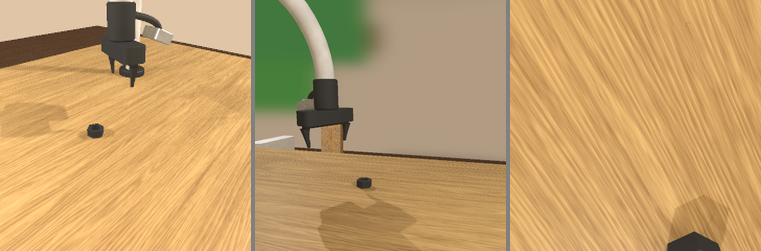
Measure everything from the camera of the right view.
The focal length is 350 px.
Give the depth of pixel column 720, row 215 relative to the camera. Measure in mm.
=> 211
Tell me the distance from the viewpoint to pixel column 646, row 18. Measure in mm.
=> 171
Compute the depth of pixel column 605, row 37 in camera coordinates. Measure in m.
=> 0.174
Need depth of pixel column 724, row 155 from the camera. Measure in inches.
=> 7.8
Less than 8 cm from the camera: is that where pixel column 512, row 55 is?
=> No.
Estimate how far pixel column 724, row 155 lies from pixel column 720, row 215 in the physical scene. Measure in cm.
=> 4.0
